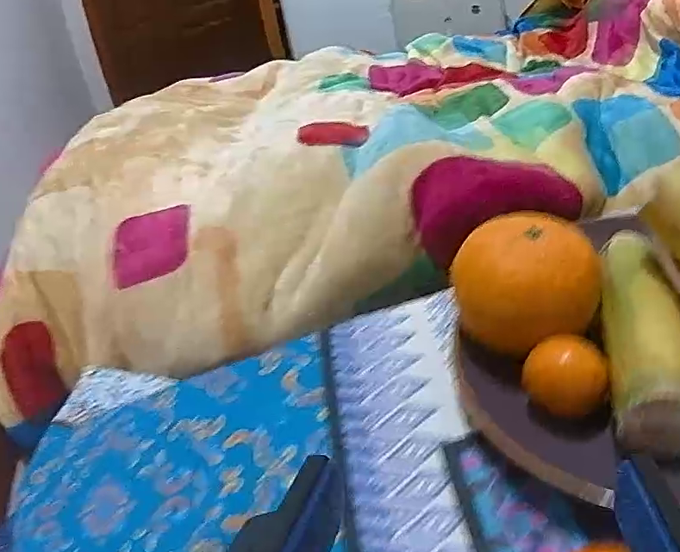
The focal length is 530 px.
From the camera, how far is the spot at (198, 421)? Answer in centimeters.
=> 26.2
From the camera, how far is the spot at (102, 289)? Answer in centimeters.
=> 51.8
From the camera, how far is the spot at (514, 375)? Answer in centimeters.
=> 21.4
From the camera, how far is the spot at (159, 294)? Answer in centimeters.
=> 48.3
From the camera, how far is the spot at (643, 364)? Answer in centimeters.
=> 15.9
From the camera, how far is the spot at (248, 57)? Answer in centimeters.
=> 240.2
